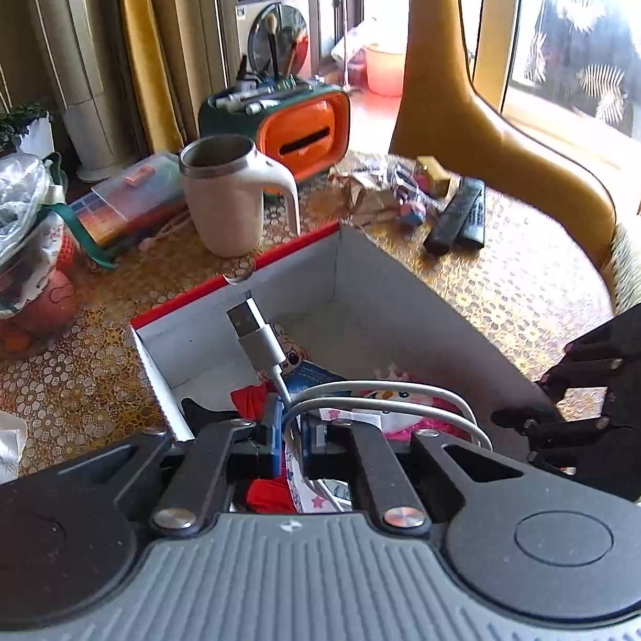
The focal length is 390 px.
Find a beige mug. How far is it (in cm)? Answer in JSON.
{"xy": [225, 176], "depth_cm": 39.2}
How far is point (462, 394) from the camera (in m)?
0.301
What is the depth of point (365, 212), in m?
0.517
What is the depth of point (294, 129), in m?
0.495
